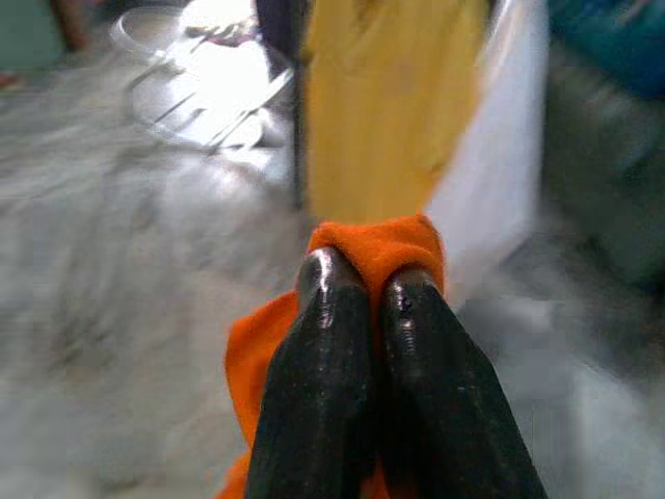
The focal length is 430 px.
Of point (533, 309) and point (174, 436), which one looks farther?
point (533, 309)

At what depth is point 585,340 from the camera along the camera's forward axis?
3.155 ft

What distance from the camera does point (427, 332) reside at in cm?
6.5

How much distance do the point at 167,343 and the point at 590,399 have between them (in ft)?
2.991

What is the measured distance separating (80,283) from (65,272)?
0.060 metres

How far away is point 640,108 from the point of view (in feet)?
3.057

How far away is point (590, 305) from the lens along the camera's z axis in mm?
1037

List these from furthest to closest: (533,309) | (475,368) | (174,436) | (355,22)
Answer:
(533,309)
(174,436)
(355,22)
(475,368)

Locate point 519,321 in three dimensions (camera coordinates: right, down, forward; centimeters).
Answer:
(44.3, 17.5, 98.9)

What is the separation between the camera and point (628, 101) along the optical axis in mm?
957

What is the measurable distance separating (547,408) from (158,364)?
81.6 centimetres

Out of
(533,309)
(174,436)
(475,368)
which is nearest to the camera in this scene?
(475,368)

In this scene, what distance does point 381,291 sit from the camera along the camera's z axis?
0.251 ft

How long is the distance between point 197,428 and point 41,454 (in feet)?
0.969

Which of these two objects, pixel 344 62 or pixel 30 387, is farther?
pixel 30 387

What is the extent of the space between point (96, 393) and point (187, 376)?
0.182 meters

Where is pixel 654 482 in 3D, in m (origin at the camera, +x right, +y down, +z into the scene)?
(0.614, 0.448, 0.791)

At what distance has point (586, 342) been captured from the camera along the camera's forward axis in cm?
95.8

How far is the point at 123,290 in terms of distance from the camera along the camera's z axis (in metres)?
1.003

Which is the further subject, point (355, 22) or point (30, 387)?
point (30, 387)

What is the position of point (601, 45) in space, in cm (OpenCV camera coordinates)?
(66.1, -50.0, 101.8)

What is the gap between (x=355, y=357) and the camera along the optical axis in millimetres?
61

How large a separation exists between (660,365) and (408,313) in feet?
3.783
